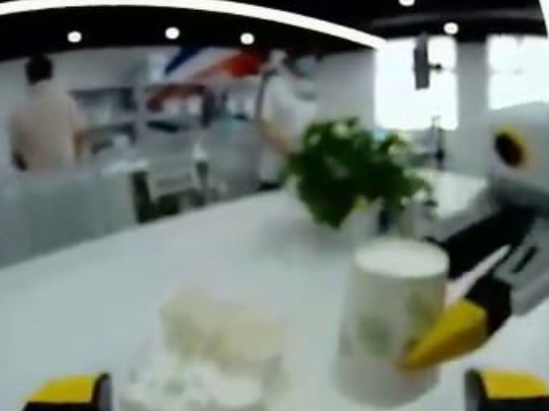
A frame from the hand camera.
Measured from the camera, the cup seen at column 399, row 275 is 15.9 cm away.
Side to side, the width of the green potted plant is about 30.5 cm.
